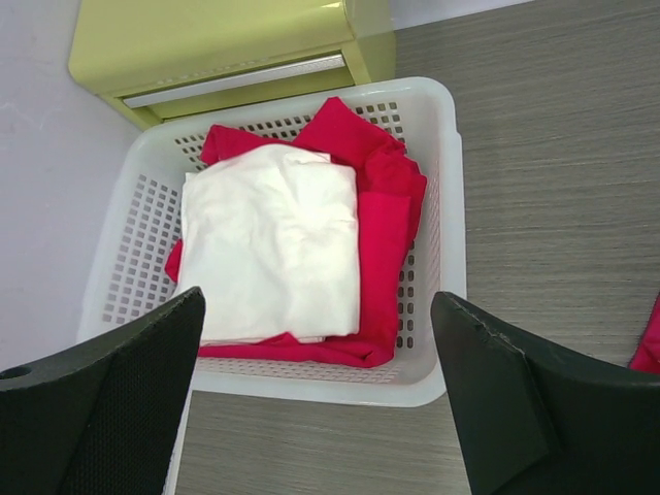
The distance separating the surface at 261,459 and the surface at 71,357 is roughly 14 inches.
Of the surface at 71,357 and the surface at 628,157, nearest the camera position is the surface at 71,357.
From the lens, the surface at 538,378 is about 3 inches away.
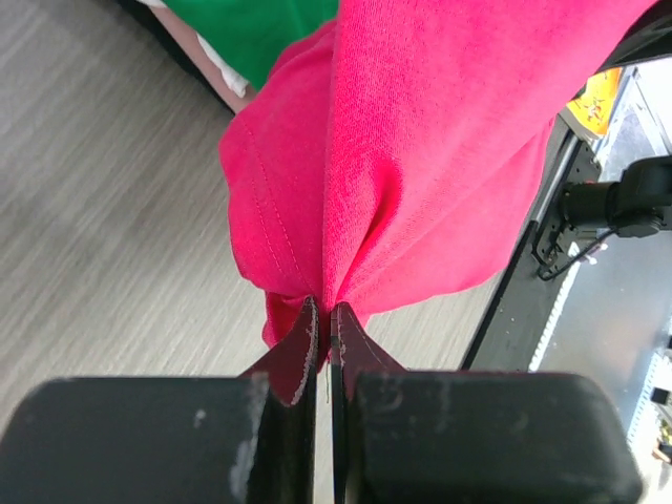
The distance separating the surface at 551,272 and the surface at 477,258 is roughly 17 inches.
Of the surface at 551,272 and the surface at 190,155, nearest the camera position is the surface at 190,155.
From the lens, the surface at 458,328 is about 19 inches away.
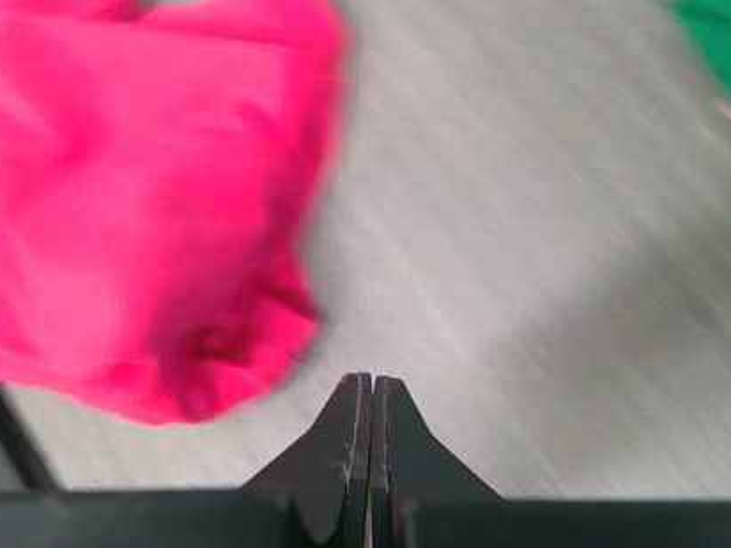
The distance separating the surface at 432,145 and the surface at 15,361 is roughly 7 inches.
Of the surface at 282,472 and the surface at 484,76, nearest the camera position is the surface at 282,472.
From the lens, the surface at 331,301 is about 12 inches away.
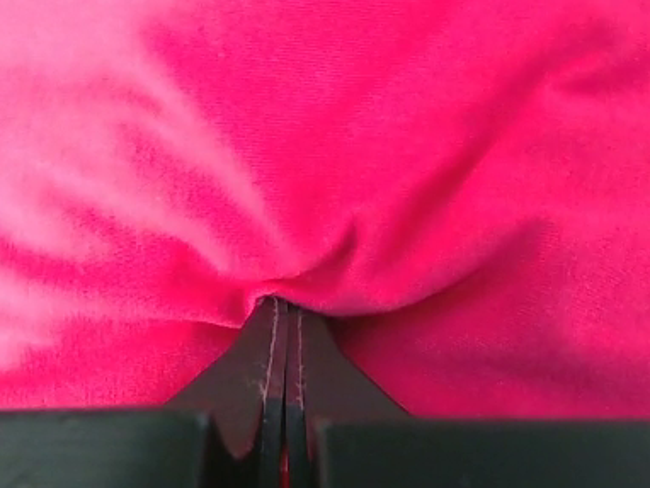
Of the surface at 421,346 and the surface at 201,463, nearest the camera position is the surface at 201,463.
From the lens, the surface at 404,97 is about 5 inches away.
